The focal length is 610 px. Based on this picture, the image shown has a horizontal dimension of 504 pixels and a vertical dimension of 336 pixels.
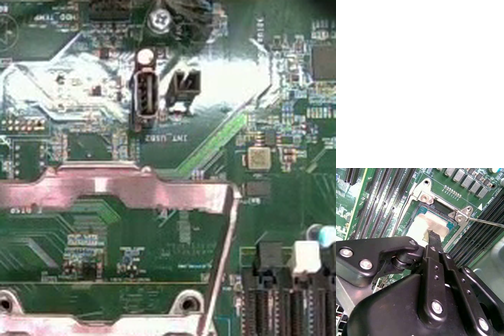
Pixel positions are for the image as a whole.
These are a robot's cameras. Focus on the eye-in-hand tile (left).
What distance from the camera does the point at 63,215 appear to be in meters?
0.182

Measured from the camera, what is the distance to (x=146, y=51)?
18.3 cm

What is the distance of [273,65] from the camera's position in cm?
19.9

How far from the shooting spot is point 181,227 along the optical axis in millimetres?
186

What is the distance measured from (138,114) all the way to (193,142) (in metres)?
0.021

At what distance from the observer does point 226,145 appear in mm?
192

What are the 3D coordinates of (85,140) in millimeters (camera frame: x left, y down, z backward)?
(26, -8, -187)

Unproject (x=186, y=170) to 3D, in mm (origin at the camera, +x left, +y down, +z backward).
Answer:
(-5, 1, -189)

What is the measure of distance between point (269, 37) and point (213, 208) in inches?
3.24

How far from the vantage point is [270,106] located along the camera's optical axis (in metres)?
0.196

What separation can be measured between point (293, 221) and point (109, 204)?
5.6cm

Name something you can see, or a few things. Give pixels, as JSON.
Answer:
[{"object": "cpu cover", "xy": [101, 180]}]

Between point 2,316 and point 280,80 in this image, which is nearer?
point 2,316

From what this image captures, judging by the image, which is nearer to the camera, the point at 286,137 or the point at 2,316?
the point at 2,316

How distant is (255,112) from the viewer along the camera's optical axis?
0.641 ft

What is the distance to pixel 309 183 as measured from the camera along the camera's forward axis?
193mm

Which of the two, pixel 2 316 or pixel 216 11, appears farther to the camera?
pixel 216 11
